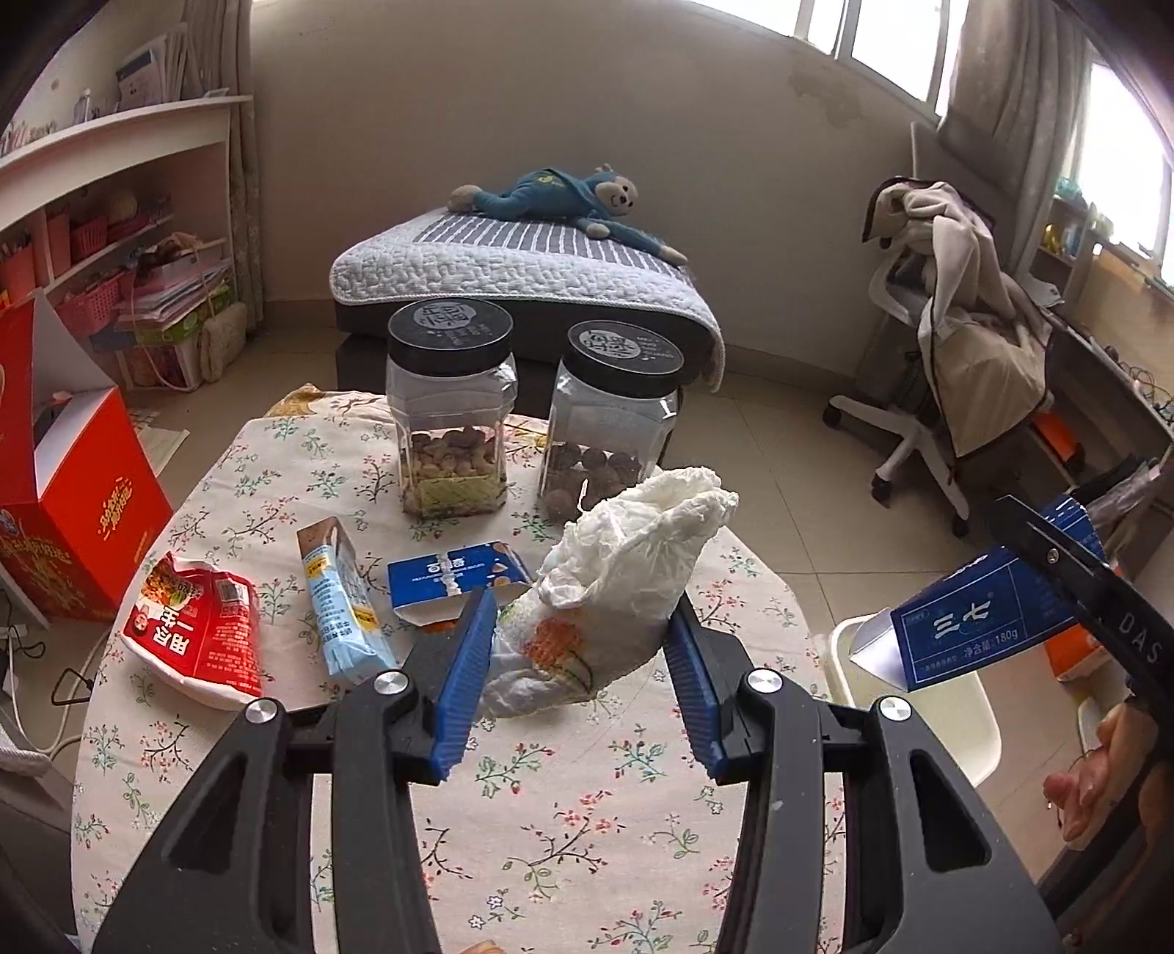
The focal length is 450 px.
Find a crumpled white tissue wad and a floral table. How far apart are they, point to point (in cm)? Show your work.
Crumpled white tissue wad: pixel (624, 579), depth ≈ 10.7 cm
Floral table: pixel (557, 821), depth ≈ 22.2 cm
Difference in the image plane ≈ 18.4 cm
Depth difference = 22.2 − 10.7 = 11.5 cm
Distance = √(difference in the image plane² + depth difference²) = √(18.4² + 11.5²) = 21.7 cm
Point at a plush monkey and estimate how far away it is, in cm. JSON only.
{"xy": [557, 197], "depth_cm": 74.1}
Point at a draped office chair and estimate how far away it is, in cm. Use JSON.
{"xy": [954, 344], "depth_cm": 66.5}
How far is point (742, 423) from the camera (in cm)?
110.2
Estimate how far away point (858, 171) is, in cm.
85.6
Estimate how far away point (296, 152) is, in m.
0.772
